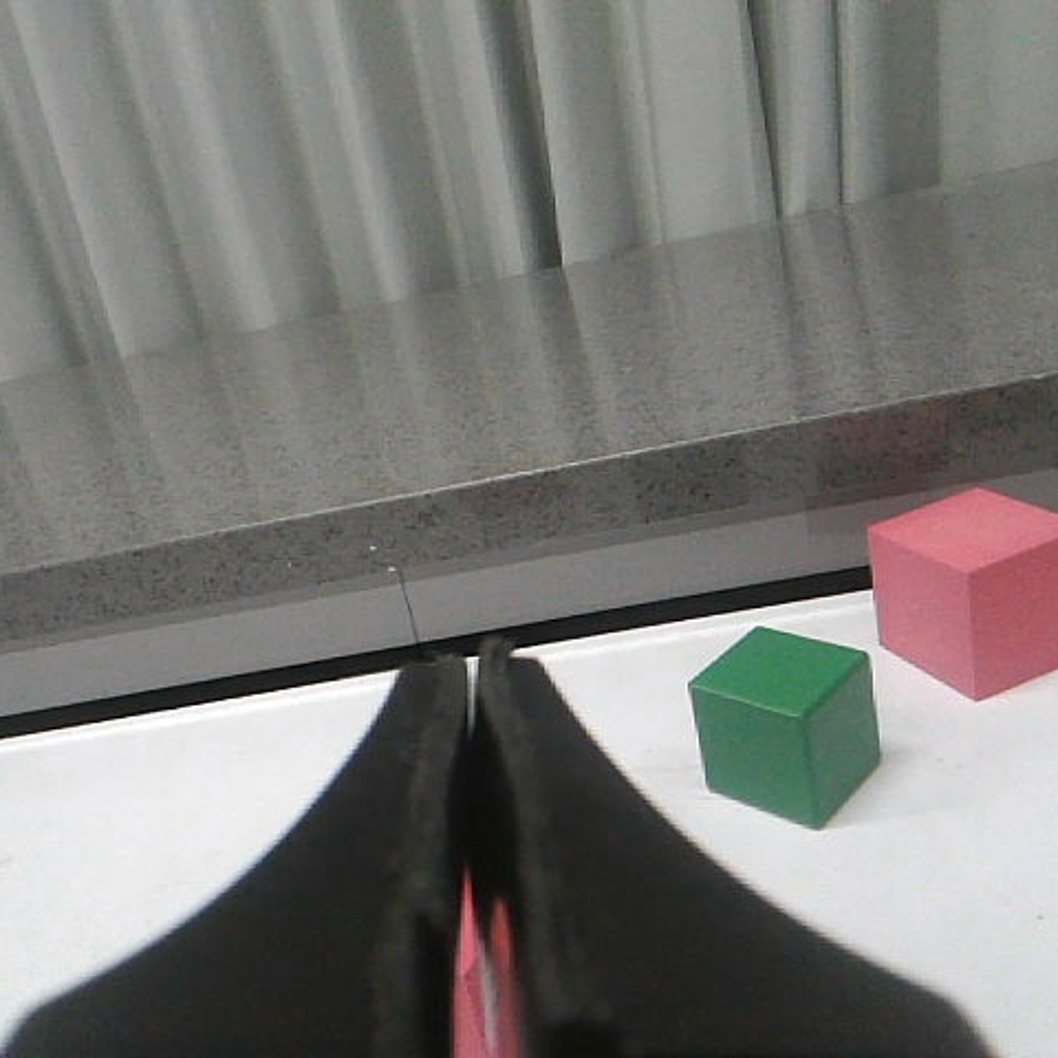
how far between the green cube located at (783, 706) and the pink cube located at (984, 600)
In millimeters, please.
109 mm

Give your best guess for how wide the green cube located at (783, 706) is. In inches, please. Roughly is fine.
3 in

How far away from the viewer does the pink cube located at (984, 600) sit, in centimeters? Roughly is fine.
43 cm

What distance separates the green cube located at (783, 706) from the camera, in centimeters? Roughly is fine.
39 cm

